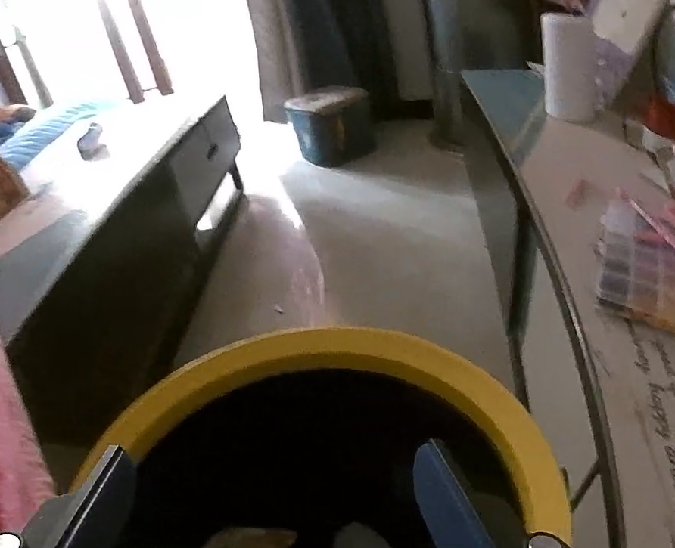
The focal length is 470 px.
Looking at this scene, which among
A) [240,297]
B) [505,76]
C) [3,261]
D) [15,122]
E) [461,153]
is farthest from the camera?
[15,122]

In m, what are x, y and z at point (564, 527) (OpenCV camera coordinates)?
(0.110, 0.110, 0.174)

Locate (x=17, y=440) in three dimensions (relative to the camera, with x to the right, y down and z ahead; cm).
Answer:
(-24.9, 12.5, 28.5)

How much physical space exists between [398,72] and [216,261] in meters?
1.173

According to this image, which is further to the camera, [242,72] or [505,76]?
[242,72]

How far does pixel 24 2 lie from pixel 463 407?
9.925 ft

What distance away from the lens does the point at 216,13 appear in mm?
2402

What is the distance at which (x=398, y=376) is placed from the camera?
0.284 m

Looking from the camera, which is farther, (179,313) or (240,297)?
(240,297)

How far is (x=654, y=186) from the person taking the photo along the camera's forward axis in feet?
1.816

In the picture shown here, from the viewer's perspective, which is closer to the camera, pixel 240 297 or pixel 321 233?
pixel 240 297

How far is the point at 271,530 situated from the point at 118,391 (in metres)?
0.624

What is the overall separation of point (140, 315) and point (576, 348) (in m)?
0.820

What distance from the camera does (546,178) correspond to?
60.1 centimetres

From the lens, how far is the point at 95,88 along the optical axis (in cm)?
232.2

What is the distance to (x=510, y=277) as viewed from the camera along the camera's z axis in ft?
2.408

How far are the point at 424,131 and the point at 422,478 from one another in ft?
6.464

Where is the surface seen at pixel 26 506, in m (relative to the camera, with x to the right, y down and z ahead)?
(-0.179, 0.132, 0.202)

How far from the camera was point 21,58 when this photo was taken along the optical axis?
6.952 feet

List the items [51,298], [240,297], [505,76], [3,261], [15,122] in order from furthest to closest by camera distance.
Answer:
1. [15,122]
2. [240,297]
3. [505,76]
4. [3,261]
5. [51,298]

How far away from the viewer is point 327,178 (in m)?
1.714

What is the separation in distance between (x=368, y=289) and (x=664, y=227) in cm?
80.4

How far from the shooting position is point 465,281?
113.8 cm
